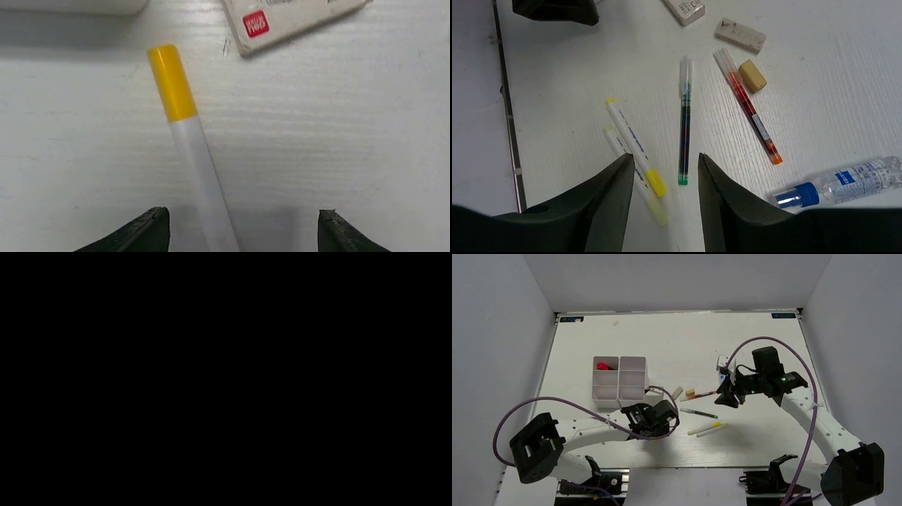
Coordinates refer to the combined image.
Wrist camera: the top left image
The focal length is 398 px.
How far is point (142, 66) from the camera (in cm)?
16.7
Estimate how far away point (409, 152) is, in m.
0.180
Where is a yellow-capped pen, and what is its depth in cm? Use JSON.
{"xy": [198, 164], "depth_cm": 17.4}
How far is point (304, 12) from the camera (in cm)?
14.9
